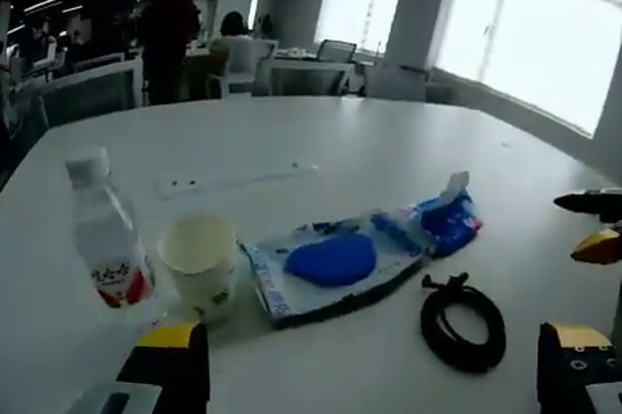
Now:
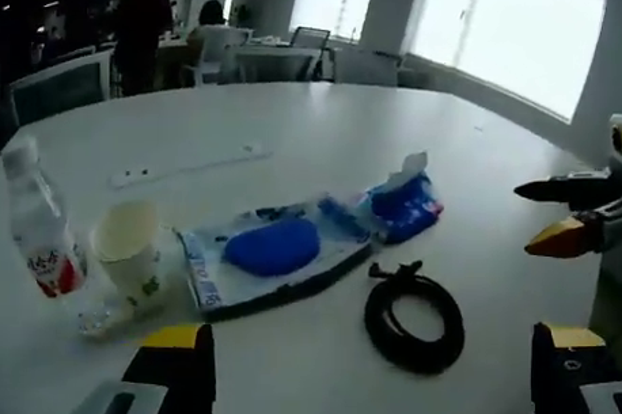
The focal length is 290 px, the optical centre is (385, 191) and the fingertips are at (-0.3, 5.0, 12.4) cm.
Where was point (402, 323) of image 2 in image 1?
[455, 328]
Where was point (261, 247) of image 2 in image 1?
[323, 260]
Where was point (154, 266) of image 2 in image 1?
[227, 278]
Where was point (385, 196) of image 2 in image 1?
[431, 212]
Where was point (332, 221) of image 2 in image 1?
[386, 236]
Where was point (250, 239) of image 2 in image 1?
[311, 252]
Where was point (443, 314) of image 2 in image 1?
[487, 320]
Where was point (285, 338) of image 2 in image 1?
[350, 344]
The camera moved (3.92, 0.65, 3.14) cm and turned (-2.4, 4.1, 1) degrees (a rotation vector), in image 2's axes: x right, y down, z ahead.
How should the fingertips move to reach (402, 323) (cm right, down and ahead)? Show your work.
In image 1: (455, 328)
Lens distortion: too large to triangulate
Depth by eye: about 26.5 cm
Right of the camera: about 1.7 cm
Down from the camera: about 13.0 cm
From the fingertips = (right, down, depth) - fingertips = (1.7, 13.0, 26.5) - (-0.3, 5.0, 12.4) = (2.0, 8.0, 14.1) cm
Is that point where the fingertips would close? no
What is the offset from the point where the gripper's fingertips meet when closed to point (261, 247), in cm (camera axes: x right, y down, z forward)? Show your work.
In image 1: (323, 260)
Lens distortion: too large to triangulate
Depth by eye: about 28.7 cm
Right of the camera: about -13.3 cm
Down from the camera: about 6.0 cm
From the fingertips = (right, down, depth) - fingertips = (-13.3, 6.0, 28.7) - (-0.3, 5.0, 12.4) = (-13.0, 1.0, 16.3) cm
Is that point where the fingertips would close? no
